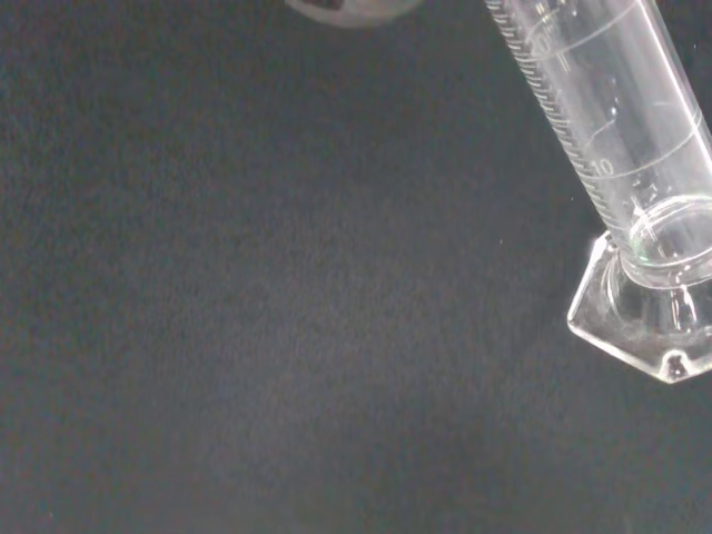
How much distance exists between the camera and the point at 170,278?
30.9 centimetres

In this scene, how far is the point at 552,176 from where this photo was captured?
12.92 inches

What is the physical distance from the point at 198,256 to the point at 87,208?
0.165 feet

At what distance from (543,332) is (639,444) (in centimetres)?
10.6

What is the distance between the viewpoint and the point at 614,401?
0.388 metres

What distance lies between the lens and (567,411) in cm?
38.4

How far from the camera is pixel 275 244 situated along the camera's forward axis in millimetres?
313

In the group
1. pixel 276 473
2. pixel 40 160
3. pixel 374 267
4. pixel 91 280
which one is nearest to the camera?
pixel 40 160

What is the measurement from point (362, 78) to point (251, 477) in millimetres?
210

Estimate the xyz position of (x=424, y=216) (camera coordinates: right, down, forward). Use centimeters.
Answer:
(3.1, -2.5, 32.3)

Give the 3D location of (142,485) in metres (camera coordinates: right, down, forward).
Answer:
(-0.109, 0.110, 0.345)

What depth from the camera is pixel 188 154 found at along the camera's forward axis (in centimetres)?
29.0

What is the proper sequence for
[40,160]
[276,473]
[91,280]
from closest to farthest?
[40,160], [91,280], [276,473]

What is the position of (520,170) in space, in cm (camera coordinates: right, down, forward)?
(7.7, -4.6, 32.4)

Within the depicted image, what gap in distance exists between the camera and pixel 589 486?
40.7 cm

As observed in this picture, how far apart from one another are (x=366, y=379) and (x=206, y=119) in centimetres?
15.2

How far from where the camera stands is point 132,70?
27.4cm

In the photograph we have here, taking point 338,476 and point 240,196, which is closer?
point 240,196

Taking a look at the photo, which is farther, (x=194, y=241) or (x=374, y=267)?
(x=374, y=267)

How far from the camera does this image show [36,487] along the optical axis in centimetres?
33.4

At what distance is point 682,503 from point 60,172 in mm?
402

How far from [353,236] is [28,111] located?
0.145 m

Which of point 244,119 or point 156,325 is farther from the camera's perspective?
point 156,325
